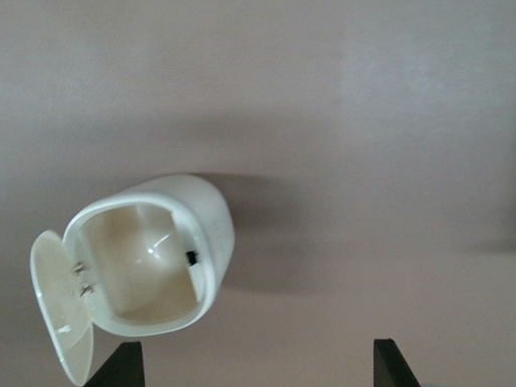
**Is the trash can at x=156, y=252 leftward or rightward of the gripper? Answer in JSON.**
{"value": "left"}

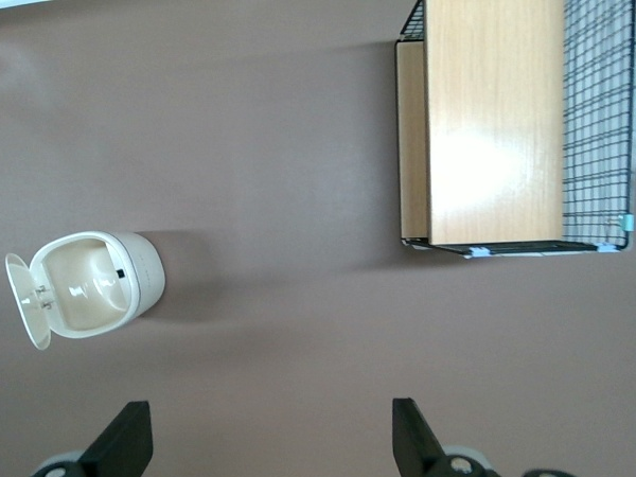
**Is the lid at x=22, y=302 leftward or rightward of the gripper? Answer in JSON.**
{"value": "left"}

